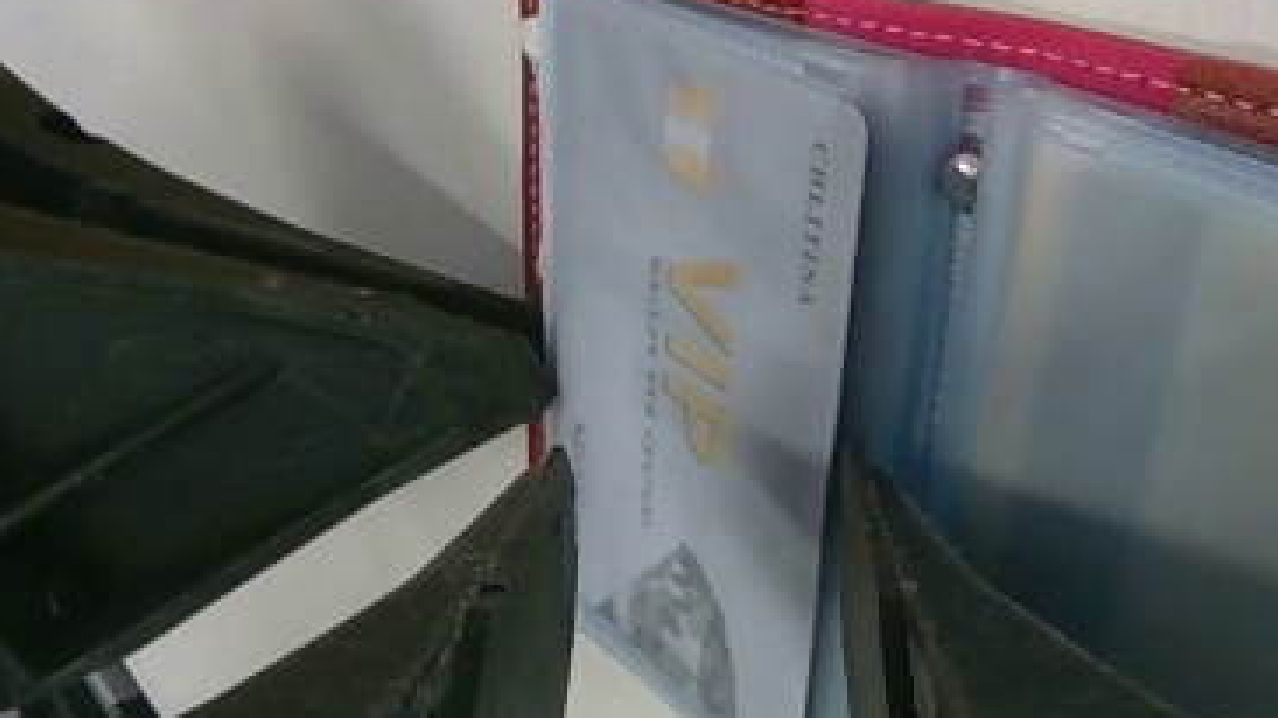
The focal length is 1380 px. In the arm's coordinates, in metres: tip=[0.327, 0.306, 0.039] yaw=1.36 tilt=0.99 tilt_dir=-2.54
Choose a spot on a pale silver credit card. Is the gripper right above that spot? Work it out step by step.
Pale silver credit card: at (702, 169)
Going straight down, the gripper lands at: (784, 474)
Error right in the image ≈ -0.011 m
Error up in the image ≈ 0.034 m
Image right, in the arm's axes = (cos(yaw), sin(yaw)) = (cos(1.36), sin(1.36)) = (0.209, 0.978)
Image up, in the arm's axes = (-sin(yaw), cos(yaw)) = (-0.978, 0.209)
Move = error right × image right + error up × image up = -0.011 × (0.209, 0.978) + 0.034 × (-0.978, 0.209) = (-0.036, -0.004) m
Target = tip + move = (0.327, 0.306) + (-0.036, -0.004) = (0.291, 0.302) m
Length of the move = √((-0.036)² + (-0.004)²) = 0.036 m
Lined up (within 0.02 m)? 0.036 ≥ 0.02, so no
